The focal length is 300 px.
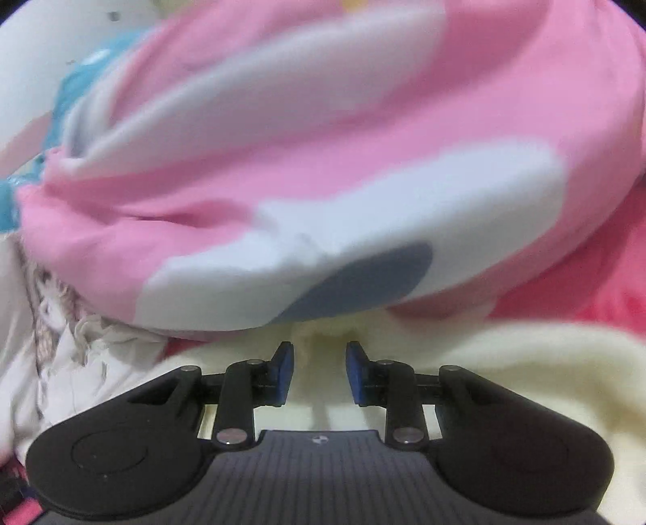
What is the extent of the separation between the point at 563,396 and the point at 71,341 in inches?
21.37

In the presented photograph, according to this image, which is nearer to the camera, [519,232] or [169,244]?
[519,232]

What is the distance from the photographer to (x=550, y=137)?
0.419ft

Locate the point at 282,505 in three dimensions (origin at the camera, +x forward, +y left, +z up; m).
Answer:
(0.040, 0.007, -0.038)

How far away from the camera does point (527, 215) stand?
12.9 centimetres

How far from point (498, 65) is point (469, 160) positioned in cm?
9.2

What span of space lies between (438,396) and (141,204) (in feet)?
0.731

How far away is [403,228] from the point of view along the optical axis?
0.462ft

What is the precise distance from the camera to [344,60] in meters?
0.147

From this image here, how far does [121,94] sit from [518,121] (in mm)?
316

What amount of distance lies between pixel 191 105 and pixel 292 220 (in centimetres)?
11.6

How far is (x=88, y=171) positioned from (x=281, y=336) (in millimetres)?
235

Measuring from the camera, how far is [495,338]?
0.179 m

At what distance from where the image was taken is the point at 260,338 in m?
0.248

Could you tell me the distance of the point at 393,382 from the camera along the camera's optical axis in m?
0.086

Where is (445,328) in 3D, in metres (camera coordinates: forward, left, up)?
(0.198, -0.087, -0.034)

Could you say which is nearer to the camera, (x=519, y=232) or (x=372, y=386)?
(x=372, y=386)

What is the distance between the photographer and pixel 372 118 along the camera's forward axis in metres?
0.167

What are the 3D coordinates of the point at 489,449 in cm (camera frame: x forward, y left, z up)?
(5.0, -3.6, -3.6)

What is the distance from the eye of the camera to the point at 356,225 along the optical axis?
0.486 ft

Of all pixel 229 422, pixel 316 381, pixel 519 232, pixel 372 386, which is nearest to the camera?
pixel 229 422

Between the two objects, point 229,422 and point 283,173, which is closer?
point 229,422

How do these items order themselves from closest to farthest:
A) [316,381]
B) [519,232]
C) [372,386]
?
[372,386]
[519,232]
[316,381]
